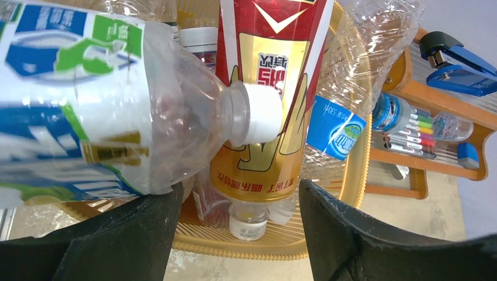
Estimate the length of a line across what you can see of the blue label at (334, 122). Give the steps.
Real span ≈ 3.9 cm
Opposite edges: (319, 150), (343, 107)
Span in pixels = √((343 - 319)² + (150 - 107)²) = 49 px
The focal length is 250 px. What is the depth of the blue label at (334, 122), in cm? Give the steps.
Depth = focal length × real span / span in pixels = 250 × 3.9 / 49 = 19.9 cm
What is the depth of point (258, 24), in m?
0.130
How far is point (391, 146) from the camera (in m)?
0.441
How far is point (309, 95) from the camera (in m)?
0.156
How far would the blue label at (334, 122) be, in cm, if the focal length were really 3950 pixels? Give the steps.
Depth = focal length × real span / span in pixels = 3950 × 3.9 / 49 = 314.4 cm
